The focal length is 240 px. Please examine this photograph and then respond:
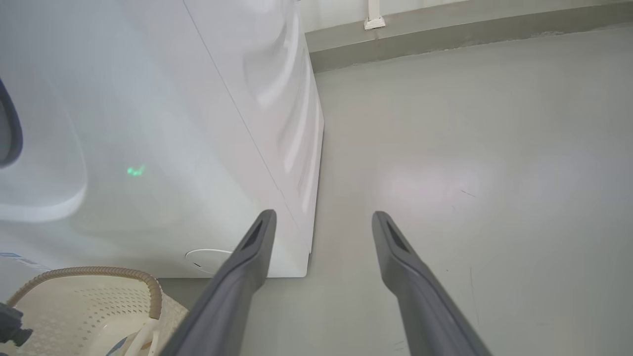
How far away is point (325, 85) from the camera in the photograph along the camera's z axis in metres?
0.800

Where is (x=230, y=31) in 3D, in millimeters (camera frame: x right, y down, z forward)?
(-70, -117, 194)

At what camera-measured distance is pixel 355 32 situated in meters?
0.841

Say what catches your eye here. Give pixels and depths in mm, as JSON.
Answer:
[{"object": "basket", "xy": [98, 301], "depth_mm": 373}, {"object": "wall skirting", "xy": [445, 39], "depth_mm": 749}, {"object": "washing machine", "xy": [172, 124], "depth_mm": 158}]

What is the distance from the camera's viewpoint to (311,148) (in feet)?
1.526

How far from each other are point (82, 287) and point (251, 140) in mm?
369

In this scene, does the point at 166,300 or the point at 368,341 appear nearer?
the point at 166,300

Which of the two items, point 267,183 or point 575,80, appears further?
point 575,80

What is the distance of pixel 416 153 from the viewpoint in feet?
1.677

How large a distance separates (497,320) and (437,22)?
0.830 metres

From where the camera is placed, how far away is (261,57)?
0.254 meters

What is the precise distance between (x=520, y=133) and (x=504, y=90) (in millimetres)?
162

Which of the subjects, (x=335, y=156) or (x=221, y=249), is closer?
(x=221, y=249)

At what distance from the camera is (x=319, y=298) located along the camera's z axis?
360mm

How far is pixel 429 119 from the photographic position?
572mm

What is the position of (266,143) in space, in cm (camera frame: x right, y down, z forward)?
(-5.2, -3.4, 25.3)

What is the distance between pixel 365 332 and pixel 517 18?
926 millimetres

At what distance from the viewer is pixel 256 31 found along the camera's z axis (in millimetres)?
247
